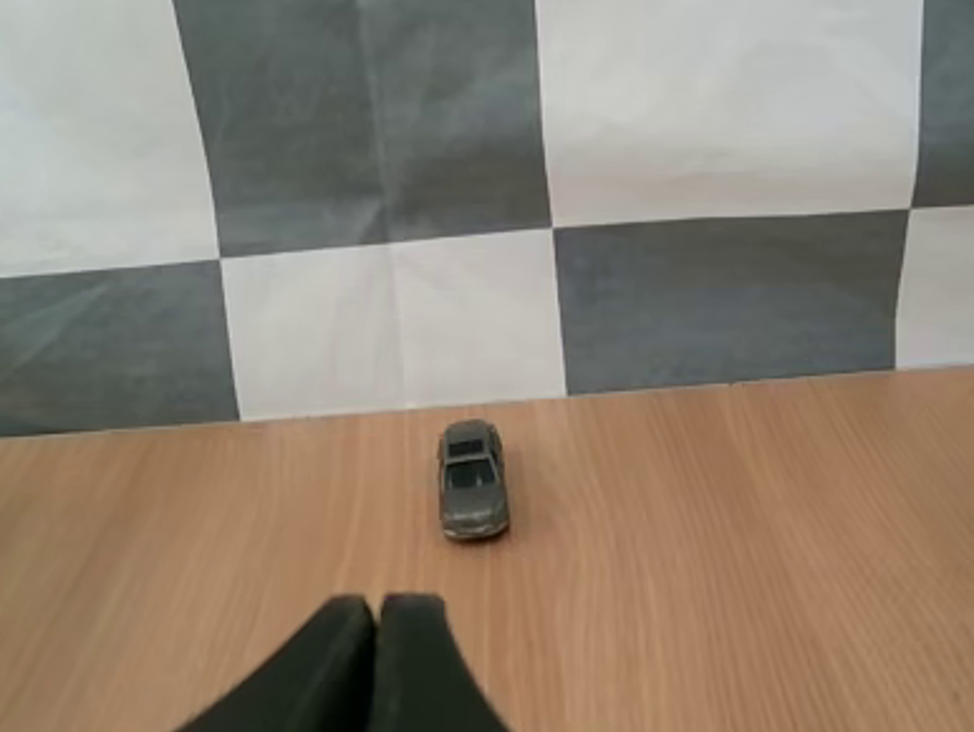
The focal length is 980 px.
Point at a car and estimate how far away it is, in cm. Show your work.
Pixel: (475, 511)
Endpoints: (441, 481), (504, 478)
Apparent span = √((504 - 441)² + (481 - 478)²) = 63 px
Physical span ≈ 2.4 cm
Depth = focal length · physical span / apparent span = 980 · 2.4 / 63 = 37.3 cm
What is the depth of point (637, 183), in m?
0.436
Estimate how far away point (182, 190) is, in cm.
44.8
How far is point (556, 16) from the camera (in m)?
0.412
